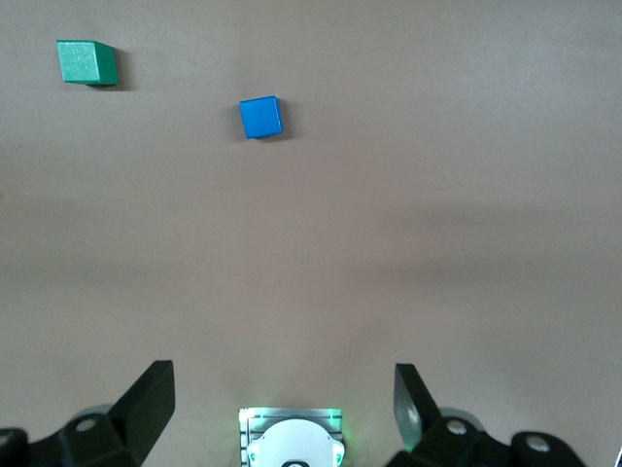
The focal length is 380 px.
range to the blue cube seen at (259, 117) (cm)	50.6
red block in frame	no
